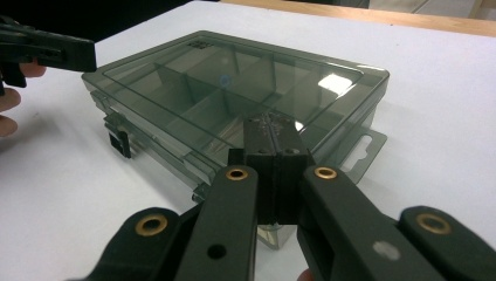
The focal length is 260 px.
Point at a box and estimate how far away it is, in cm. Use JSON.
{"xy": [176, 95], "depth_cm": 22.0}
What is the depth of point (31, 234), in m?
0.175
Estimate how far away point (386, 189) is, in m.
0.160
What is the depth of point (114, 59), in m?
0.375
